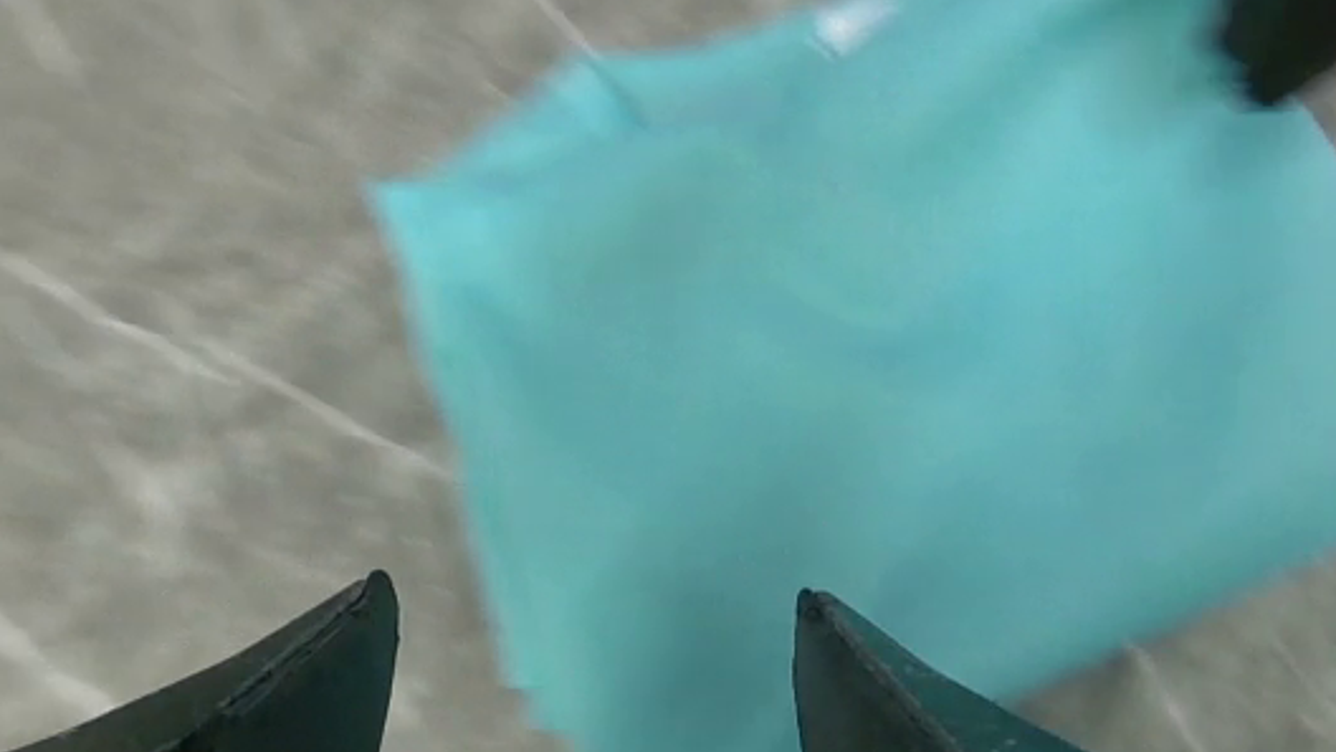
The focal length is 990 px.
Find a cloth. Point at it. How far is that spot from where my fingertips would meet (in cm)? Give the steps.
Where the fingertips would meet: pixel (592, 610), depth ≈ 14.9 cm
Cloth: pixel (924, 297), depth ≈ 26.3 cm
Ahead = object depth - fingertip depth = 26.3 - 14.9 = 11.4 cm
Right of the fingertips ≈ 8.4 cm
Down from the fingertips ≈ -6.9 cm
Distance = √(ahead² + right² + down²) = √(11.4² + 8.4² + (-6.9)²) = 15.8 cm
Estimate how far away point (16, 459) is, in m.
0.309
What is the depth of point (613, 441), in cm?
26.2
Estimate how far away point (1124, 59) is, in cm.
26.9
